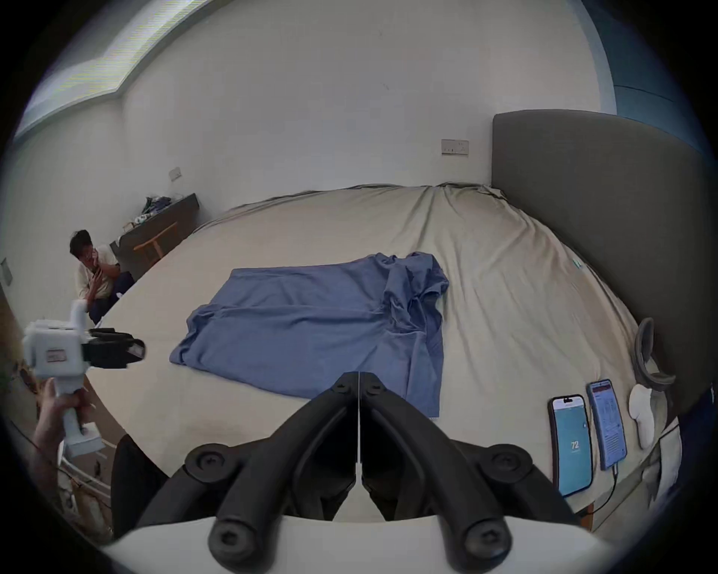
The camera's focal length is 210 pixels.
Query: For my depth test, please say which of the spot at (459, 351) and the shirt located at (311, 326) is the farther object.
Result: The shirt located at (311, 326)
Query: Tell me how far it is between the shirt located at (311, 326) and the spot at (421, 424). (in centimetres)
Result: Approx. 34.1 cm
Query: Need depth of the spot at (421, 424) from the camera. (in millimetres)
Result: Approx. 64 mm
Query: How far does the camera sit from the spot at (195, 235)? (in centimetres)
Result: Approx. 107.9 cm
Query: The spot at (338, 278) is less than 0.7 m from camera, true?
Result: Yes
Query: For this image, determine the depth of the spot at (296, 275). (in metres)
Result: Approx. 0.533 m
